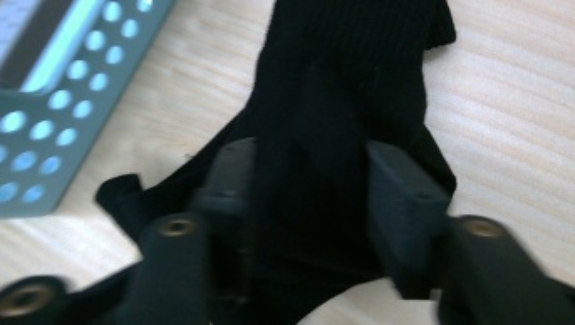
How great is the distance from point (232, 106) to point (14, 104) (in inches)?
3.56

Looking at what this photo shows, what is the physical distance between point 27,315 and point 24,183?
0.426 feet

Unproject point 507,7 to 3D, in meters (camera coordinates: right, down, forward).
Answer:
(0.106, -0.075, 0.174)

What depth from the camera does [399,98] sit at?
154 mm

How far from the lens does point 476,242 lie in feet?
0.218

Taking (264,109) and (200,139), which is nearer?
(264,109)

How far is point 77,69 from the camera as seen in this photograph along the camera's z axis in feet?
0.499

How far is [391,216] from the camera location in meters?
0.082

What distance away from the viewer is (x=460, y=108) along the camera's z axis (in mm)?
170

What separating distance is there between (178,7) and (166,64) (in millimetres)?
34

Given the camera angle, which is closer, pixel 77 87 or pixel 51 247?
pixel 77 87

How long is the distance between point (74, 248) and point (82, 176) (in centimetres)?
3.7

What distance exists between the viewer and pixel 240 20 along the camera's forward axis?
19.0cm

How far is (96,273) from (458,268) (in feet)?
0.567

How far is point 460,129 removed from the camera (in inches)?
6.64

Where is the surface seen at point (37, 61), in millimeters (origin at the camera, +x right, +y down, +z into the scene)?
(-91, -37, 127)

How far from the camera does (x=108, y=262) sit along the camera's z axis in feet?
0.587

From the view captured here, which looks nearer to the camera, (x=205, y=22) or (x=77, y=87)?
(x=77, y=87)

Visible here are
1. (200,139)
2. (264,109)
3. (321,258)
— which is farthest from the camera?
(200,139)

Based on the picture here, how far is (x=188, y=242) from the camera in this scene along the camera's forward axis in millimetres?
66

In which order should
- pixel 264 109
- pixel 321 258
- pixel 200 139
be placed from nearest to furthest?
1. pixel 321 258
2. pixel 264 109
3. pixel 200 139

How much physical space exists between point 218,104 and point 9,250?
0.133 metres

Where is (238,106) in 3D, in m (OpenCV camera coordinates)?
(-0.025, -0.028, 0.183)
